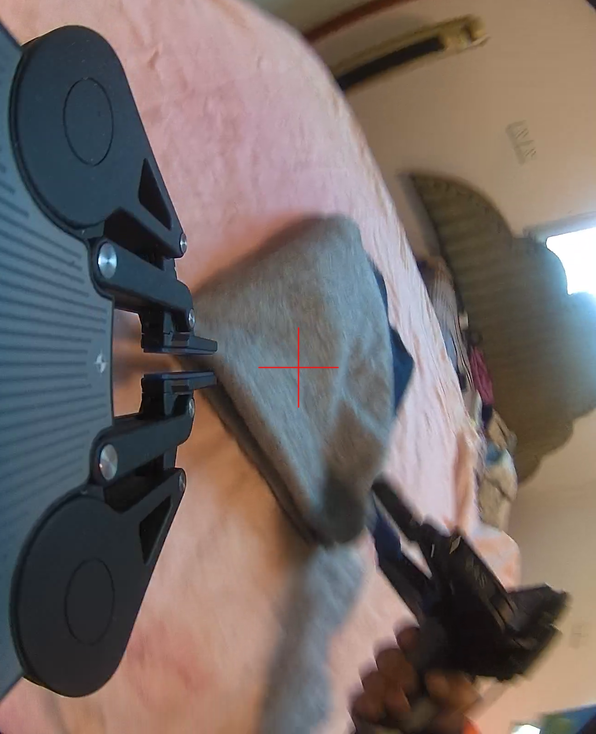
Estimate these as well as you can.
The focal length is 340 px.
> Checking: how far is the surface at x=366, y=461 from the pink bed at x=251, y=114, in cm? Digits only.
35.9
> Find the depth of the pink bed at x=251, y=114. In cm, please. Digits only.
29.7
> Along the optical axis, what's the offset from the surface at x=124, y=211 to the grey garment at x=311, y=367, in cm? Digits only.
17.5
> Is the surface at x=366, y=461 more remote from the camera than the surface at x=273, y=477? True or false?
True
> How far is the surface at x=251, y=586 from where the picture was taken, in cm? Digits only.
19.6
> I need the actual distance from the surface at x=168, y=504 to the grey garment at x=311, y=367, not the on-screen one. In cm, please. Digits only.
16.4
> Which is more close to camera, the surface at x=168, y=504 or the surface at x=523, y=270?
surface at x=168, y=504
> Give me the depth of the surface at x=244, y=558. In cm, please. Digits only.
19.8
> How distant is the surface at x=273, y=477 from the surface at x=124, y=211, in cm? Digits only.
19.1
